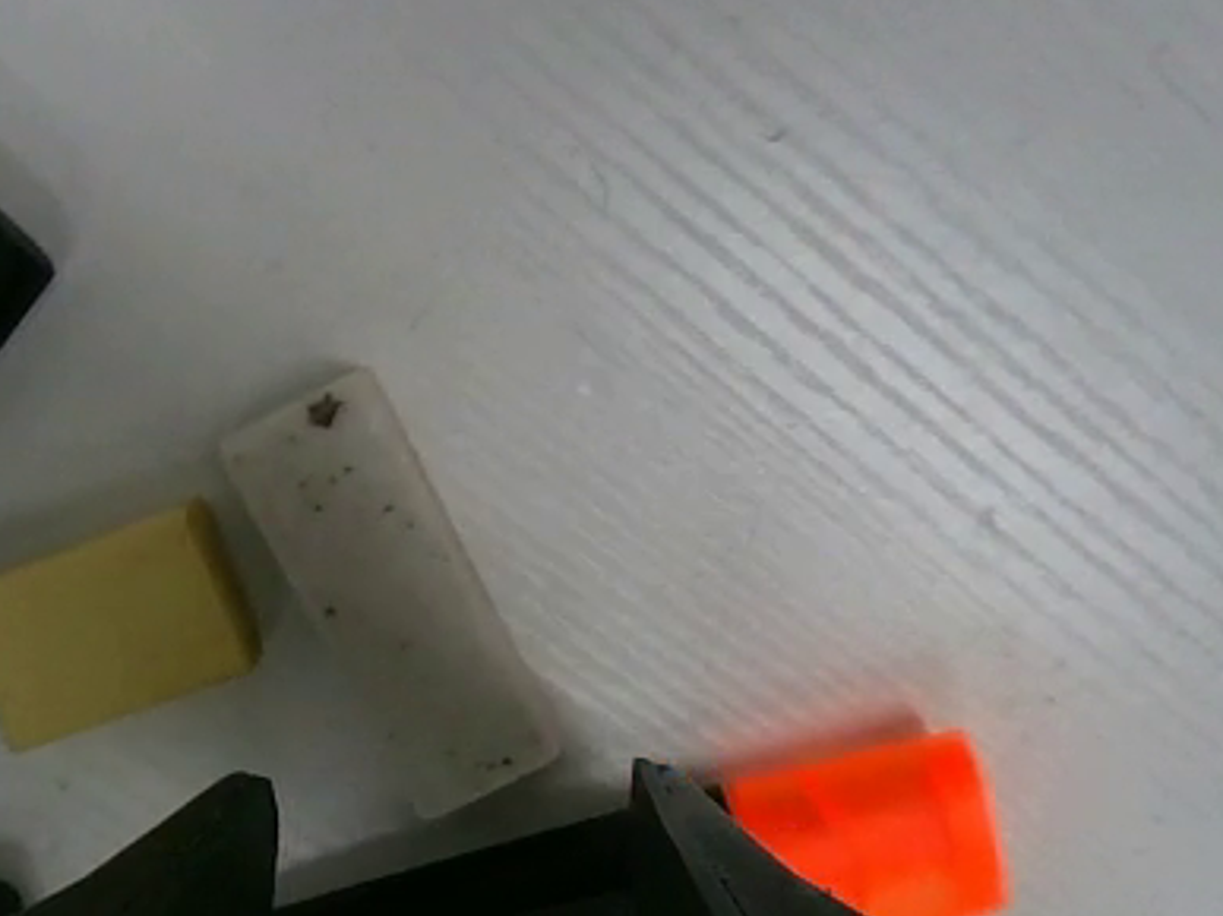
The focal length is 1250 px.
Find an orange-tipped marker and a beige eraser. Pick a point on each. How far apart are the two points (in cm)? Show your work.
Orange-tipped marker: at (886, 829), depth ≈ 15.8 cm
Beige eraser: at (80, 639), depth ≈ 15.2 cm
Difference in the image plane ≈ 10.3 cm
Depth difference = 15.8 - 15.2 = 0.6 cm
Total distance = sqrt(difference in the image plane^2 + depth difference^2) = sqrt(10.3^2 + 0.6^2) = 10.3 cm
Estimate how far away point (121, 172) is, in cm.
15.0
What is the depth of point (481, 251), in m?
0.153
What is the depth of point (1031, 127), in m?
0.152
